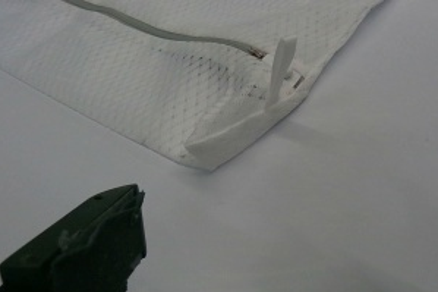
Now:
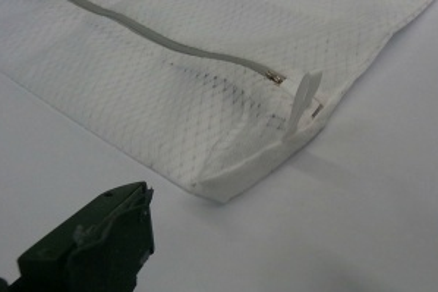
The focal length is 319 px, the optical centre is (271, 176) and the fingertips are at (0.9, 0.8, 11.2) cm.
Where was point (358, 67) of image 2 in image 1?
[337, 40]
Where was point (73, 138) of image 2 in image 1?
[69, 123]
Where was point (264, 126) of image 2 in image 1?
[246, 96]
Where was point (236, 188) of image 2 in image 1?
[223, 155]
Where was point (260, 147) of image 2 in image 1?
[243, 115]
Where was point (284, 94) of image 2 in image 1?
[266, 68]
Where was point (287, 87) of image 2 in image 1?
[269, 61]
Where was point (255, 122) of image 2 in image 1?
[238, 94]
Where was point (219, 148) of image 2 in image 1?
[204, 120]
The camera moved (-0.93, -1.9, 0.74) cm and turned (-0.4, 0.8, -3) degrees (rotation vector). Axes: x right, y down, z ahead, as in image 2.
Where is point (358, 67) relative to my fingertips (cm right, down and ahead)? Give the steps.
Match in image 1: (337, 40)
Lens distortion: small
With the camera's turn undone = (337, 40) rotated by (0.4, -0.8, 3) degrees = (340, 41)
Disparity in y = 41 - 67 = -26 px
Pixels from centre = 41 - 176 = -135 px
Depth = (focal length * move down - pixels from centre * move ahead) / disparity = (319 * (-1.9) - (-135) * 0.74) / (-26) = (-606.1 - (-99.9)) / (-26) = -506.2 / (-26) = 19.5 cm
Right of the camera = (x - centre x) * depth / focal length = (358 - 271) * 19.5 / 319 = 5.3 cm
Down from the camera = (y - centre y) * depth / focal length = (67 - 176) * 19.5 / 319 = -6.7 cm
From the fingertips = (right, down, depth) - fingertips = (5.3, -6.7, 19.5) - (0.9, 0.8, 11.2) = (4.4, -7.5, 8.3) cm
Is that point where the fingertips would close? no
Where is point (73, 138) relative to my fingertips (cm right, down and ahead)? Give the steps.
Match in image 1: (69, 123)
Lens distortion: small
With the camera's turn undone = (69, 123) rotated by (0.4, -0.8, 3) degrees = (66, 109)
Disparity in y = 109 - 138 = -29 px
Pixels from centre = 109 - 176 = -67 px
Depth = (focal length * move down - pixels from centre * move ahead) / disparity = (319 * (-1.9) - (-67) * 0.74) / (-29) = (-606.1 - (-49.58)) / (-29) = -556.52 / (-29) = 19.2 cm
Right of the camera = (x - centre x) * depth / focal length = (73 - 271) * 19.2 / 319 = -11.9 cm
Down from the camera = (y - centre y) * depth / focal length = (138 - 176) * 19.2 / 319 = -2.3 cm
From the fingertips = (right, down, depth) - fingertips = (-11.9, -2.3, 19.2) - (0.9, 0.8, 11.2) = (-12.8, -3.1, 8.0) cm
Is that point where the fingertips would close? no
